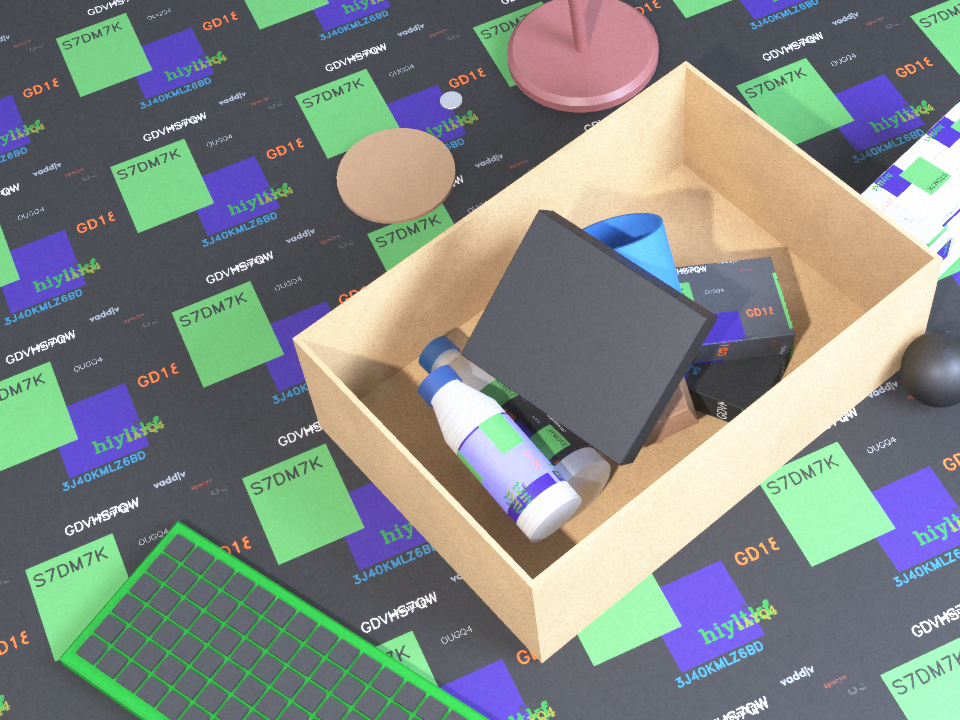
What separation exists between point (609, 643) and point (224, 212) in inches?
19.81

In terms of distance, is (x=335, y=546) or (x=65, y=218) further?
(x=65, y=218)

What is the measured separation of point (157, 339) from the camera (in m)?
1.35

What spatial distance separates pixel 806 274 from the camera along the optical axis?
52.41 inches

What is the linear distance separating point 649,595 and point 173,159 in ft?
1.88

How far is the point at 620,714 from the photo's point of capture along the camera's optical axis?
114.9 centimetres

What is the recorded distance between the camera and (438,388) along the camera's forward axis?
118.4 centimetres

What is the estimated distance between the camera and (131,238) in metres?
1.41

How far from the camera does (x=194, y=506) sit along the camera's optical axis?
4.151 feet

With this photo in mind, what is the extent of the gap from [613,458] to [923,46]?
54.5 centimetres

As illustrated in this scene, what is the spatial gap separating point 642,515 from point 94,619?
40.0 cm

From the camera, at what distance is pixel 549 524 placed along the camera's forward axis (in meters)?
1.15

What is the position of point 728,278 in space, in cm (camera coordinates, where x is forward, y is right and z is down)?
(126.1, 18.5, -6.1)

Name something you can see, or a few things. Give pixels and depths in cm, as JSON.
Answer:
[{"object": "bottle", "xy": [500, 455], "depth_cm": 115.3}, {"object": "box", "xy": [588, 336], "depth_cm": 114.5}]

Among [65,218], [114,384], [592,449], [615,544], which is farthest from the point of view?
[65,218]

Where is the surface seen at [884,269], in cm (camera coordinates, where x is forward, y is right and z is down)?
(124.9, 29.8, -6.7)

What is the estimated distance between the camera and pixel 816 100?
1.43 meters

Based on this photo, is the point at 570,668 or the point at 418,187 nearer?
the point at 570,668
